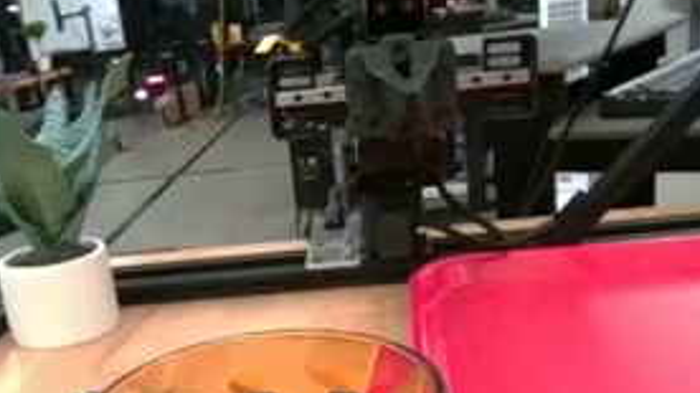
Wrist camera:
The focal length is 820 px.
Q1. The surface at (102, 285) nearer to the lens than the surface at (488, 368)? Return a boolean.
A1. false

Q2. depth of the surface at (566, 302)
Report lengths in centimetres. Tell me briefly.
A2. The surface at (566, 302) sits about 66.2 cm away.

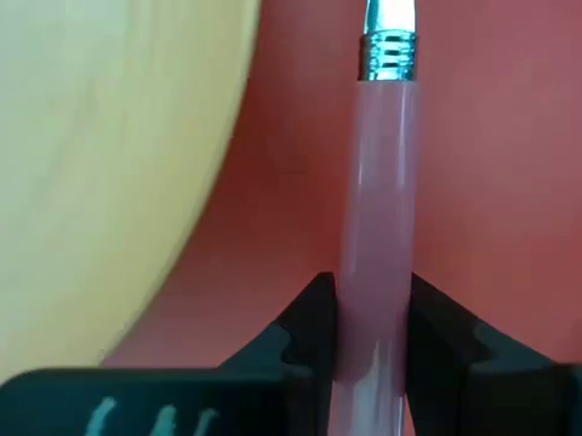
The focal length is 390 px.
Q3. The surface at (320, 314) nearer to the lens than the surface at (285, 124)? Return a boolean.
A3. true

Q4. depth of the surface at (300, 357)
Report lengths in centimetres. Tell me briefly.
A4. The surface at (300, 357) sits about 6.1 cm away.

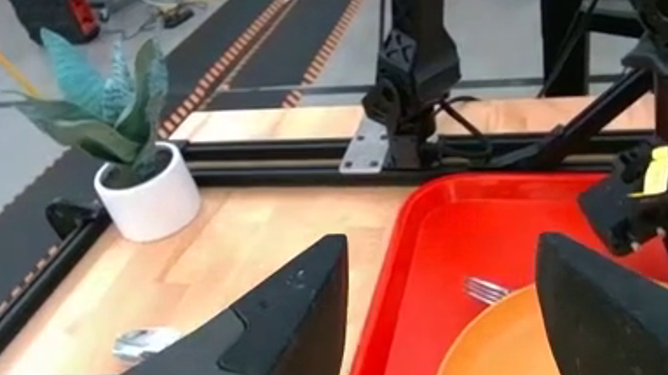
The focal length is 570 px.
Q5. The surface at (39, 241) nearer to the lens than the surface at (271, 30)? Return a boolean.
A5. true

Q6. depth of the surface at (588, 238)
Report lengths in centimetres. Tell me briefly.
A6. The surface at (588, 238) sits about 51.1 cm away.

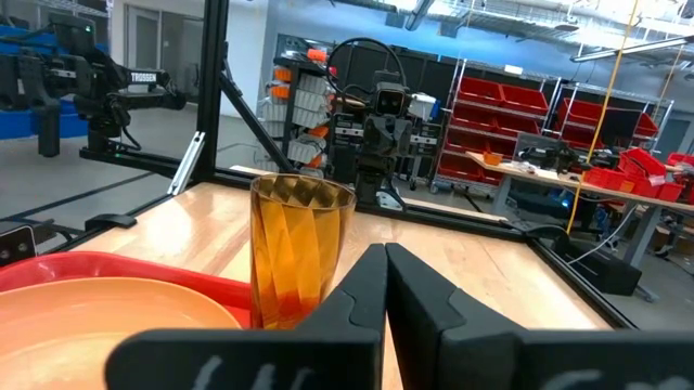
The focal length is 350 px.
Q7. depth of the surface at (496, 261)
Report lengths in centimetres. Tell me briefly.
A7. The surface at (496, 261) sits about 62.2 cm away.

